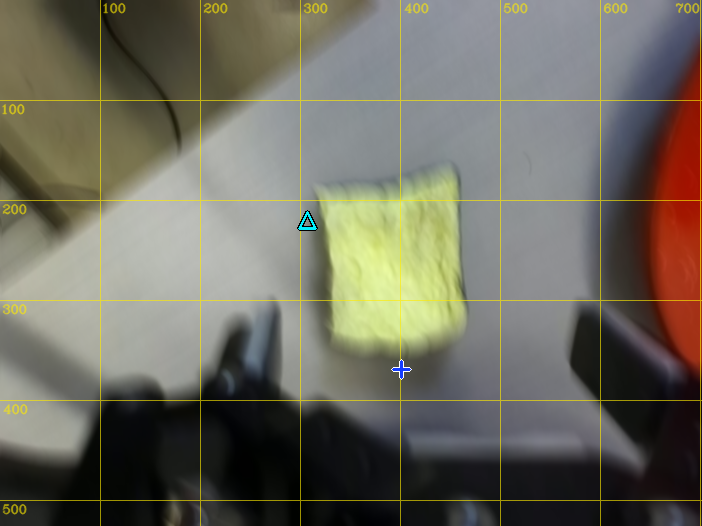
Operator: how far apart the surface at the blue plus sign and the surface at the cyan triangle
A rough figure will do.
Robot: 8 cm
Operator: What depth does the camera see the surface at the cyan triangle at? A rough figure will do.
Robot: 21 cm
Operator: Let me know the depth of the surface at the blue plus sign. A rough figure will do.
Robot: 25 cm
